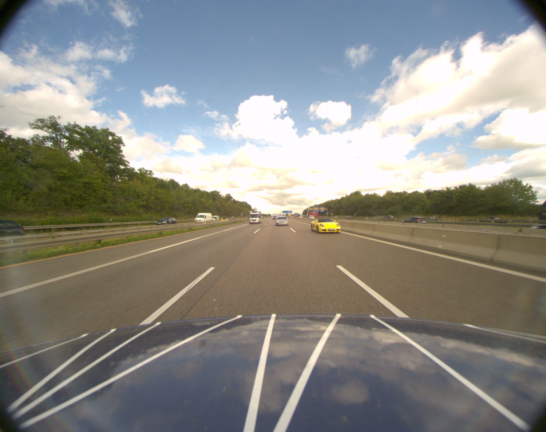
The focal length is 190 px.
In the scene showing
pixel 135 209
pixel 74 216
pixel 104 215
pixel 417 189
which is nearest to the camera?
pixel 74 216

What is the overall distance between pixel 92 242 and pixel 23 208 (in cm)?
1870

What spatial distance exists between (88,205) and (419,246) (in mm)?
38245

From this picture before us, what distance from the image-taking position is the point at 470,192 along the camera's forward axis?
47.4 meters

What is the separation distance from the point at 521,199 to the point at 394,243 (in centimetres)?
5165

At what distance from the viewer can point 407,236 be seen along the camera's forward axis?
9.42m

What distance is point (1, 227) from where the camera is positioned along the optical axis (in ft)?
37.9

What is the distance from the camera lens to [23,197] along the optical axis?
20734 mm

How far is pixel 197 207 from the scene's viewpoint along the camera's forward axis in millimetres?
65357

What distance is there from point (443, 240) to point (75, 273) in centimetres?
1313

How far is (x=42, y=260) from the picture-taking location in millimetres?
8128

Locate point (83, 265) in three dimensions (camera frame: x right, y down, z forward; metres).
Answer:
(-7.25, 1.79, 7.30)

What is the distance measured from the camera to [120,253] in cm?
948

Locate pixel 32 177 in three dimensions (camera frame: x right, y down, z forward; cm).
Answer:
(-2888, -491, 2297)

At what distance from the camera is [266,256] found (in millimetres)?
7816

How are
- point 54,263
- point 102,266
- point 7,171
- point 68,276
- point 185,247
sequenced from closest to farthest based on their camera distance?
point 68,276 < point 102,266 < point 54,263 < point 185,247 < point 7,171

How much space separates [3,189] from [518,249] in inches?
1481

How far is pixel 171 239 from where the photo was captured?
15.4 metres

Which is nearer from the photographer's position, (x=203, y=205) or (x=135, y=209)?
(x=135, y=209)

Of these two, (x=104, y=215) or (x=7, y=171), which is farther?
(x=104, y=215)

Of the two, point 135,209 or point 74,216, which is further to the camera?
point 135,209

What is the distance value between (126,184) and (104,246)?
3286 cm

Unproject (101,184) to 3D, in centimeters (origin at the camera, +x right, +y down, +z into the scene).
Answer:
(-2692, -529, 2985)
